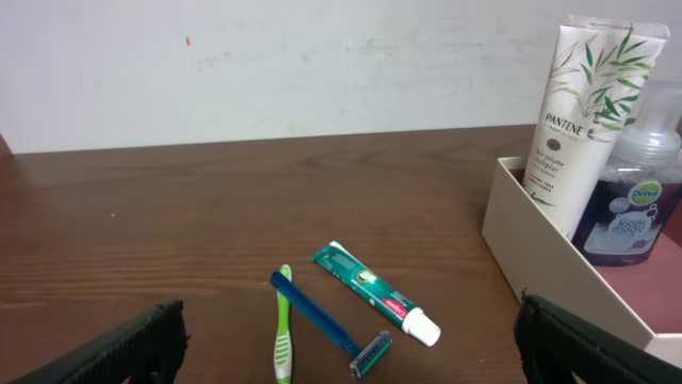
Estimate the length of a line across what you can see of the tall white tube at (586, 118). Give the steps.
True size ≈ 5.5 cm
Edges: (544, 99), (619, 133)
Size in the image = √((619 − 544)² + (133 − 99)²) = 82 px
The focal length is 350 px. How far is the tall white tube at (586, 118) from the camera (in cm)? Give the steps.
Depth = focal length × true size / size in the image = 350 × 5.5 / 82 = 23.5 cm
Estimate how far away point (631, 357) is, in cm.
6.3
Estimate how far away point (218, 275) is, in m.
0.34
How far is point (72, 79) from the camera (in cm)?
54.3
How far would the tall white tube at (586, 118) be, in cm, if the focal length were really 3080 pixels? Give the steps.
Depth = focal length × true size / size in the image = 3080 × 5.5 / 82 = 206.6 cm
